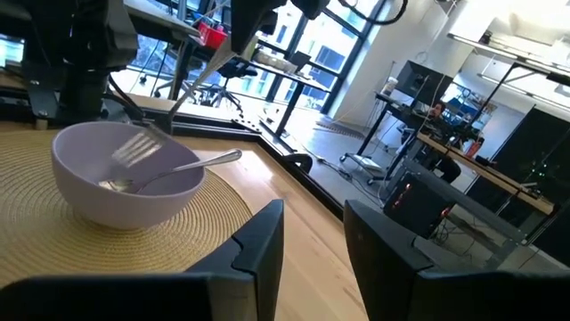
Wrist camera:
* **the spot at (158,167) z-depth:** 0.37 meters
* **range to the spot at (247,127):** 0.73 meters
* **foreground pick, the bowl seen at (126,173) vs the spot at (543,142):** The bowl seen at (126,173)
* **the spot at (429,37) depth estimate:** 4.96 meters
